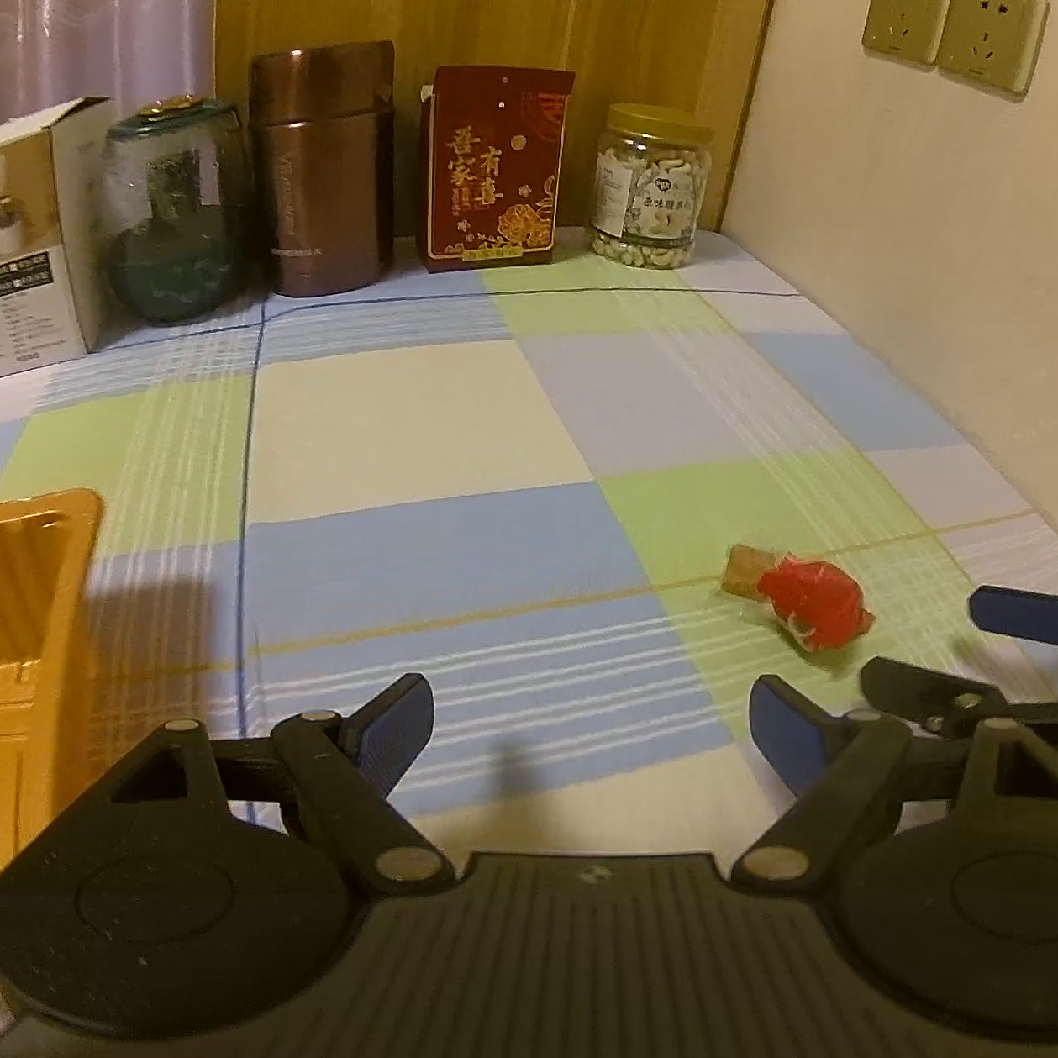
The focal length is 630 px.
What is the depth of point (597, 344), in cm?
40.8
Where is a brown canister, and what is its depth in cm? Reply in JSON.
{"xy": [322, 112], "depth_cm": 33.1}
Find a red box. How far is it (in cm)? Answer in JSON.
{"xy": [490, 127], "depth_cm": 38.8}
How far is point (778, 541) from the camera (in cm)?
29.7
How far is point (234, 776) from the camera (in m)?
0.085
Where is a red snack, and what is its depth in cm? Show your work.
Position in the image: (817, 601)
Opposite edges: (785, 626), (848, 575)
Size in the image = sqrt((848 - 785)**2 + (626 - 575)**2) = 81 px
True size ~ 3.1 cm
Depth = focal length * true size / size in the image = 630 * 3.1 / 81 = 24.1 cm
